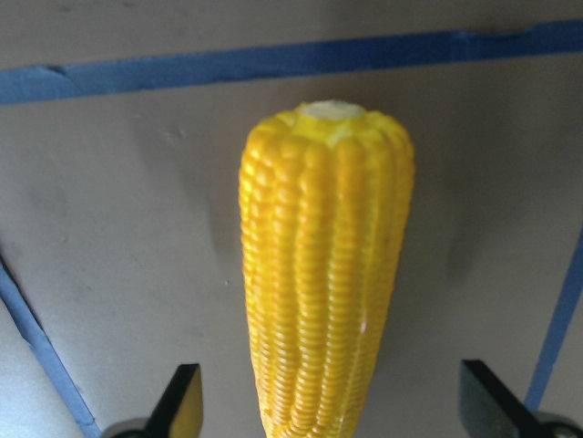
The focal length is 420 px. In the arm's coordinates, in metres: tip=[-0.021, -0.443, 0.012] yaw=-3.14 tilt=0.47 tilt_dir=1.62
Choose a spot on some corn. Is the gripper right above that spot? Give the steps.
Corn: at (326, 172)
Spot straight below the gripper: (326, 371)
Gap right in the image ≈ -0.004 m
Gap up in the image ≈ 0.089 m
Image right, in the arm's axes = (cos(yaw), sin(yaw)) = (cos(-3.14), sin(-3.14)) = (-1.000, -0.002)
Image up, in the arm's axes = (-sin(yaw), cos(yaw)) = (0.002, -1.000)
Move = gap right * image right + gap up * image up = -0.004 * (-1.000, -0.002) + 0.089 * (0.002, -1.000) = (0.004, -0.089) m
Goal = tip + move = (-0.021, -0.443) + (0.004, -0.089) = (-0.017, -0.532) m
Length of the move = sqrt(0.004^2 + (-0.089)^2) = 0.089 m
Lined up (within 0.02 m)? 0.089 >= 0.02, so no
